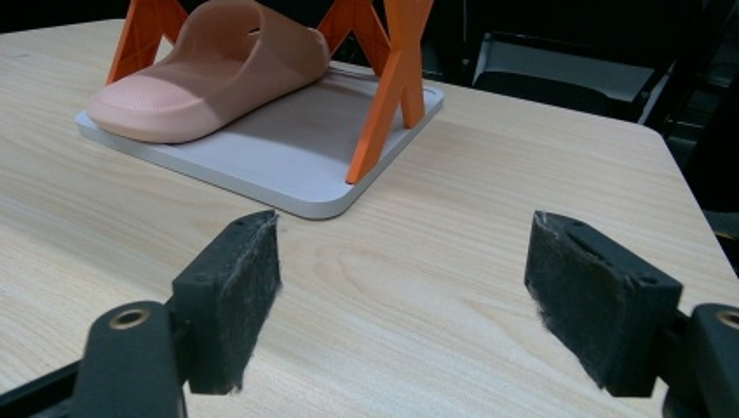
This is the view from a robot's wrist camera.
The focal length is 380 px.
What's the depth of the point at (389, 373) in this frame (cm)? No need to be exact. 15 centimetres
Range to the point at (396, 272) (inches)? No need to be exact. 8 inches
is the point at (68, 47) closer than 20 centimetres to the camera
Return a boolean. False
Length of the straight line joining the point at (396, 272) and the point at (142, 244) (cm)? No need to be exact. 14 centimetres
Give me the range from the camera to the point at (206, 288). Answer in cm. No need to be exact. 6 centimetres
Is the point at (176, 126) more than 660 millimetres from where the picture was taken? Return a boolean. False
